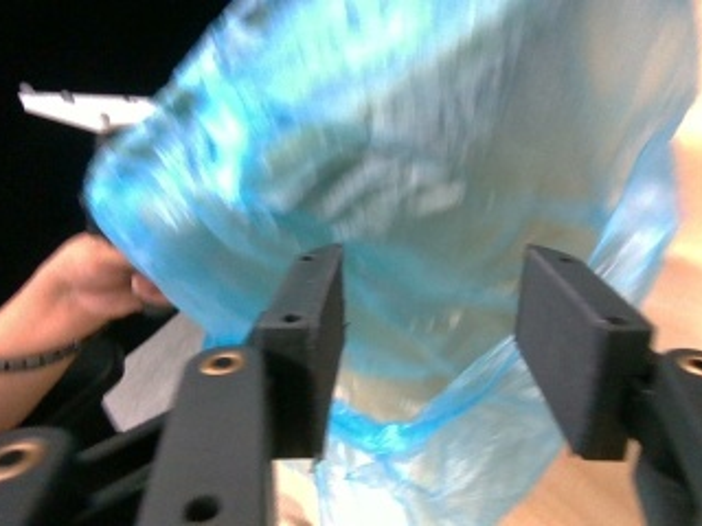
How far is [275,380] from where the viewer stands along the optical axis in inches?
2.95

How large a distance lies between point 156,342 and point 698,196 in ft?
4.661

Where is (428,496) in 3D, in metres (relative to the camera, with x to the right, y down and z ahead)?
(0.038, 0.113, 0.228)

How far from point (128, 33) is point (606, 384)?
1197 mm

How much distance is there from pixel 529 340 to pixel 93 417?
1.794 feet

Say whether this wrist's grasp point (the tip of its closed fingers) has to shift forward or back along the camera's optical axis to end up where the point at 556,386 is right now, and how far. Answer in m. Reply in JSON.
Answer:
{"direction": "back", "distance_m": 0.028}

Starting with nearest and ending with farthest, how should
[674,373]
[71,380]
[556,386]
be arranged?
[674,373] < [556,386] < [71,380]

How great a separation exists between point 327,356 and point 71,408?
19.84 inches

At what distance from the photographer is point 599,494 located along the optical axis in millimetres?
201

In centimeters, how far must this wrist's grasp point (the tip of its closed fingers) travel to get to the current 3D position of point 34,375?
45.2

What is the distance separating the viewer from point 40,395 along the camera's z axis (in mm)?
466

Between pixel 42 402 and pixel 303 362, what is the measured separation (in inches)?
21.37

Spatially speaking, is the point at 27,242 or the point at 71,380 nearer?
the point at 71,380

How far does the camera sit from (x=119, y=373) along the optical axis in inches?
21.05

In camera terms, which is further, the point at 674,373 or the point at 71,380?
the point at 71,380

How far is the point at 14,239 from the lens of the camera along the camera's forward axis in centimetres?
106.3

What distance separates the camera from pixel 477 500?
0.724ft

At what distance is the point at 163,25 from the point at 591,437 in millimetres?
1211

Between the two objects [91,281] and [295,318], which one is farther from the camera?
[91,281]

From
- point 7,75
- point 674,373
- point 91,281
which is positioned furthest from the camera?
point 7,75

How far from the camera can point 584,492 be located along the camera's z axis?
205mm

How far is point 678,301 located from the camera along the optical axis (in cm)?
24.6

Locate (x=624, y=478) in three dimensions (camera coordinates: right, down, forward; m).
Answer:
(0.120, 0.095, 0.200)

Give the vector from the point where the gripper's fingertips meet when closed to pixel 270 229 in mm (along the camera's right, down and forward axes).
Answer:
(-42, -17, 40)

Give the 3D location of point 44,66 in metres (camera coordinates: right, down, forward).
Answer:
(-0.604, -0.390, 0.985)

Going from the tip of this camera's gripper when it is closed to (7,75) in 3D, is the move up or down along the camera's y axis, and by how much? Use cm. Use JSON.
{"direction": "up", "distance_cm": 36.8}

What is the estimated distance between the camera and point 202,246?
16.0 cm
